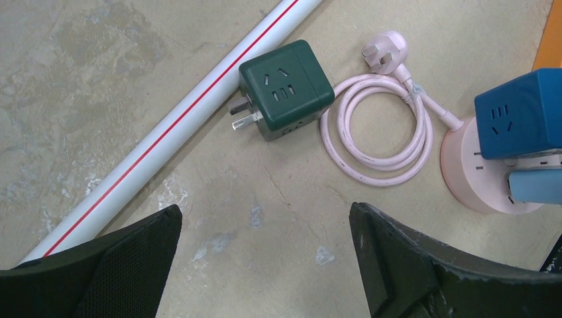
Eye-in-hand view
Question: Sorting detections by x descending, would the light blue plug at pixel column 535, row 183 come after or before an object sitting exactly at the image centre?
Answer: before

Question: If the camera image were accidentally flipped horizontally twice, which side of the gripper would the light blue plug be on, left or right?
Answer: right

